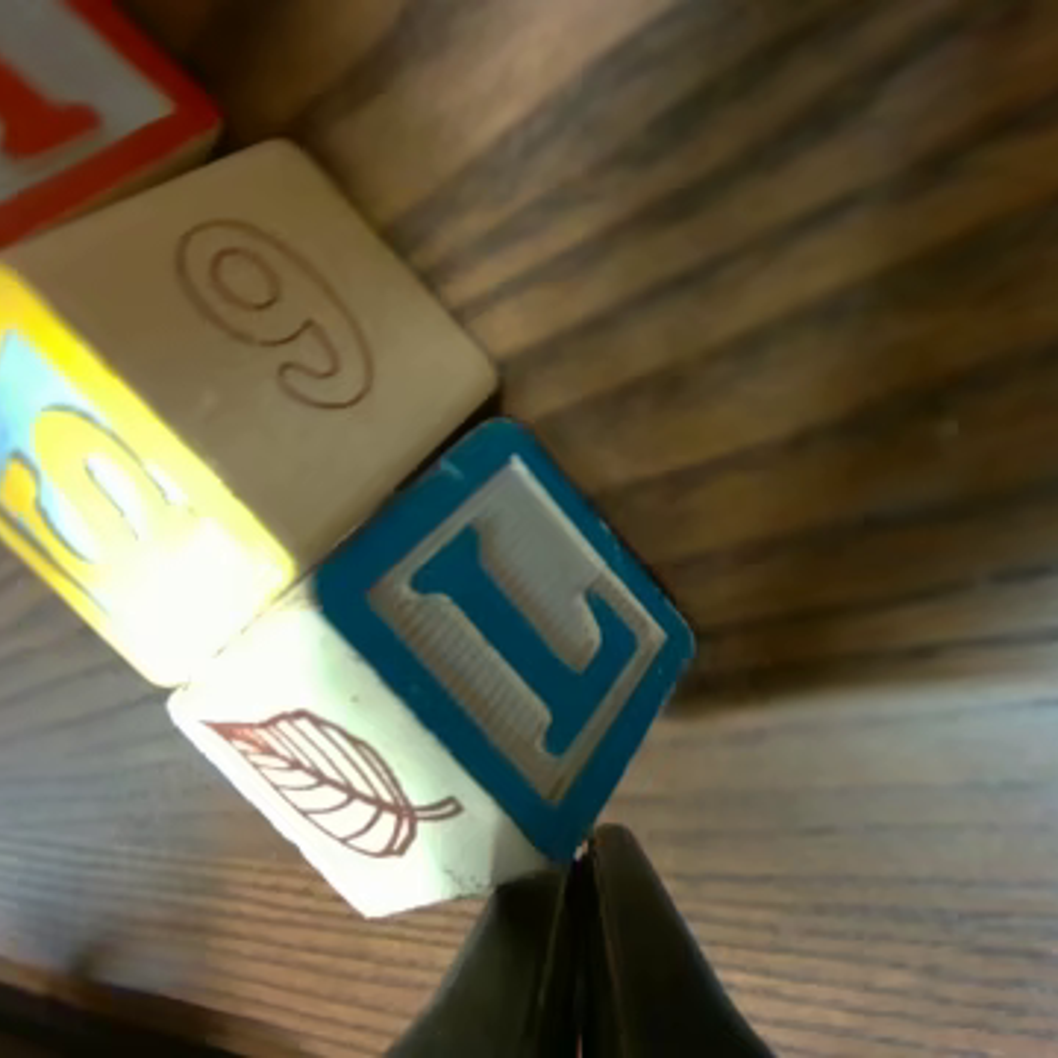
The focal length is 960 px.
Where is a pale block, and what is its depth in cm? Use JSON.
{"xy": [213, 371], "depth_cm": 7.0}
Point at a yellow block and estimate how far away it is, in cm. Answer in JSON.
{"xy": [48, 445], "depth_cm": 7.2}
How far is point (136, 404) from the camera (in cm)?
6.6
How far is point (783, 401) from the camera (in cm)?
7.8
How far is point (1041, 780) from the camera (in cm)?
8.9
